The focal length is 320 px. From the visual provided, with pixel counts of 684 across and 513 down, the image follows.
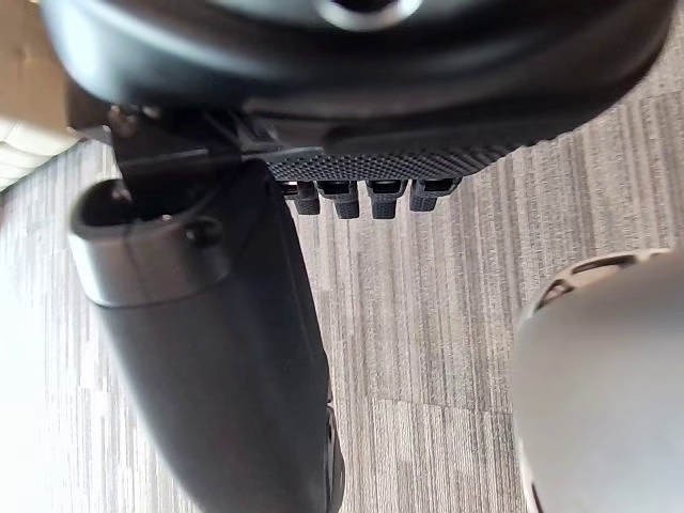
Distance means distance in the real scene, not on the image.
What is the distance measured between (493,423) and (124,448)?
3.650 feet

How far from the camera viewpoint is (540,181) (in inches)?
21.07

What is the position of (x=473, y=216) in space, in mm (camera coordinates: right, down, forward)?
(225, -81, 581)

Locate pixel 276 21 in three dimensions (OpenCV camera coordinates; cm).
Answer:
(-0.9, -3.0, 4.0)

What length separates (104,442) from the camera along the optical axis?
3.512 feet

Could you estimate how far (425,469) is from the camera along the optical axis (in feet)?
1.95

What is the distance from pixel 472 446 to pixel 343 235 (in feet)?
1.52

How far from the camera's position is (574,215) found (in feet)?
1.67

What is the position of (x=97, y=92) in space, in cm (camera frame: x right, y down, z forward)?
(-3.5, -2.4, 4.4)

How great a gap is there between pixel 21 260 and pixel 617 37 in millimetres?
2154

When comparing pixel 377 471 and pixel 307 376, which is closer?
pixel 307 376

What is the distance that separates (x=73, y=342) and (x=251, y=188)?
62.06 inches

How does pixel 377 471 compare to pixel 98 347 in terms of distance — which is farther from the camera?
pixel 98 347

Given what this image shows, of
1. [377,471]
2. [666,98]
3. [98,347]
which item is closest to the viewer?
[666,98]

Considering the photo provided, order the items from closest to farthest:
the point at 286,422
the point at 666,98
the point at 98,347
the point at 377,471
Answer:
the point at 286,422 → the point at 666,98 → the point at 377,471 → the point at 98,347

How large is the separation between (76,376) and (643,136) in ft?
5.67

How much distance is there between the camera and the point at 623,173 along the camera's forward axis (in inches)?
19.03

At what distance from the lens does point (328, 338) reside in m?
0.71

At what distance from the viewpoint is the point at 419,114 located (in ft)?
0.16

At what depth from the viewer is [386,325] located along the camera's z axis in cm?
64.6

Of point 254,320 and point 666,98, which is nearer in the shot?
point 254,320

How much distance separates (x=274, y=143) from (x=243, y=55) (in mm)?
16

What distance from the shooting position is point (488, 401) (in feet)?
1.81
